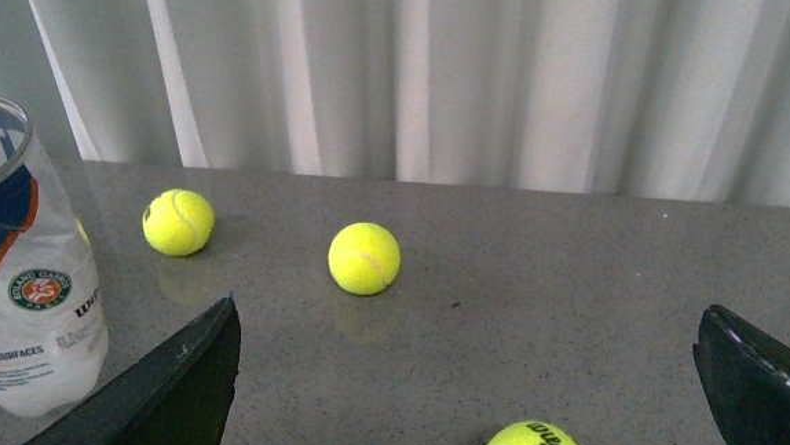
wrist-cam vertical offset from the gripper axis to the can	0.13 metres down
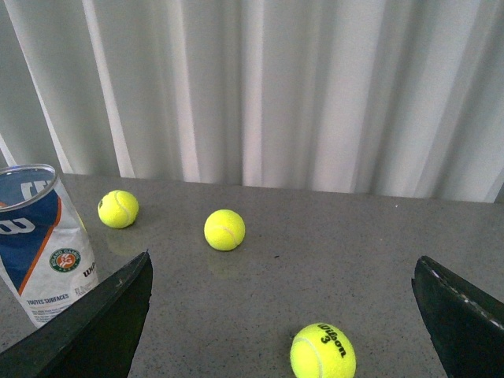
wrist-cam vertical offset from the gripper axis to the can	0.14 metres down
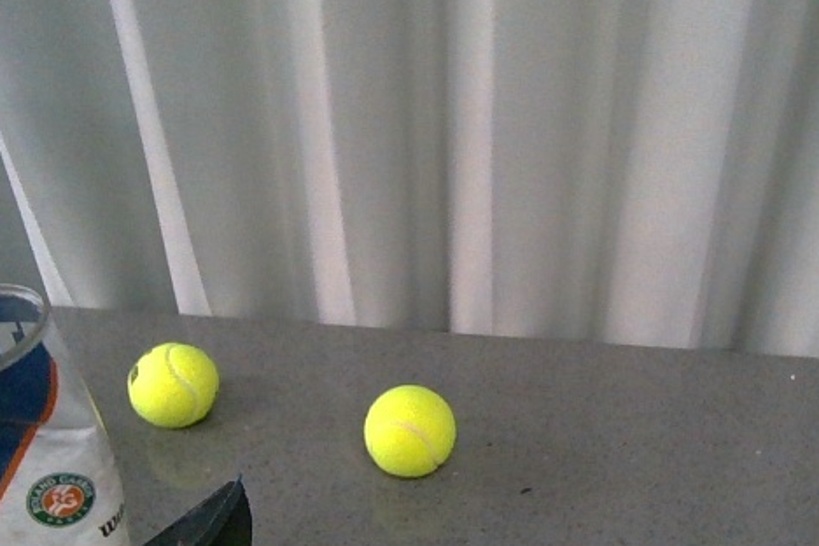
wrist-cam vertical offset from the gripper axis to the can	0.13 metres down
